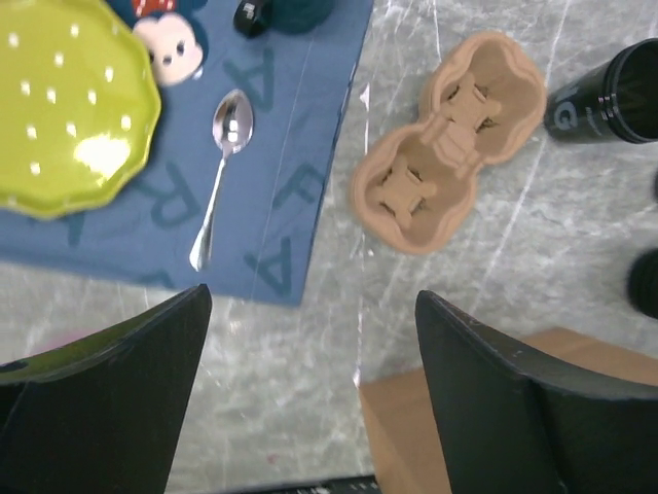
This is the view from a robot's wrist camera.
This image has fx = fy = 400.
### The spot at (x=465, y=351): less than 22cm from camera? (yes/no)
yes

### Report the depth value at the spot at (x=185, y=100). Report lengths in cm.
It's about 37.6cm away.

### Does the camera see the spot at (x=484, y=453) at a greater distance than the spot at (x=539, y=134)? (yes/no)
no

### please estimate depth for the spot at (x=26, y=25)
Report lengths in cm.
Maybe 34.1cm.

### Say the depth of the spot at (x=52, y=289). Report lengths in cm.
37.6cm.

### Let me know the depth of the spot at (x=171, y=348). Report lengths in cm.
That's 11.3cm.

